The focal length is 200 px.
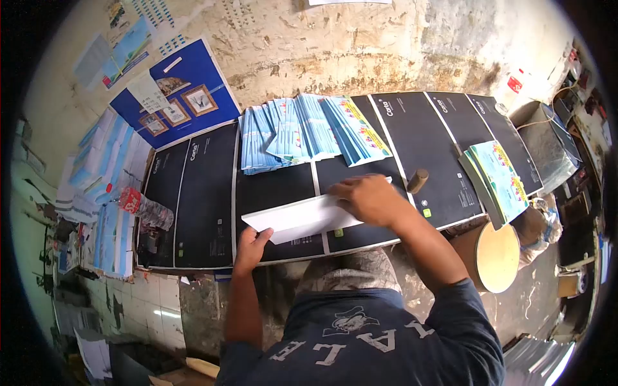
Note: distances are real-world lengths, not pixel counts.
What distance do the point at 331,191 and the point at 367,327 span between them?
0.822ft

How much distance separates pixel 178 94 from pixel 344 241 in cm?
83.9

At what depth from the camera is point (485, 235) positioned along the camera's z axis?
2.165ft

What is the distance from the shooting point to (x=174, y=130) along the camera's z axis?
2.509ft

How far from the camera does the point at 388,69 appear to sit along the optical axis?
652 mm

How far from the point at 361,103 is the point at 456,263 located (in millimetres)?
691

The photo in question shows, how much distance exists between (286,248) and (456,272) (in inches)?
17.78

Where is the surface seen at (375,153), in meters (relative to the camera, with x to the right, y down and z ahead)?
(0.193, -0.130, 0.594)

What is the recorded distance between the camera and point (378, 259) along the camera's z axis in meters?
0.553

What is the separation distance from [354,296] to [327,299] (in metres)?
0.075

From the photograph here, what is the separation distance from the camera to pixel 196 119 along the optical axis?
74.9 cm

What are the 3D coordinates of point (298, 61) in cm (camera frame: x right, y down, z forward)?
(-5.5, -48.2, 60.1)

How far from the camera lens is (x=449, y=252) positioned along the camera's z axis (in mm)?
275

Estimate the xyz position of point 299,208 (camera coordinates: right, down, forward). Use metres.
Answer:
(-0.028, 0.028, 0.393)

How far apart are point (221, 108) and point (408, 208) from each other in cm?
80.4

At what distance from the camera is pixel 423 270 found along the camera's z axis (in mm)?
292

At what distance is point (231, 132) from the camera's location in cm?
77.7

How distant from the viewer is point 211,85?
60.5cm
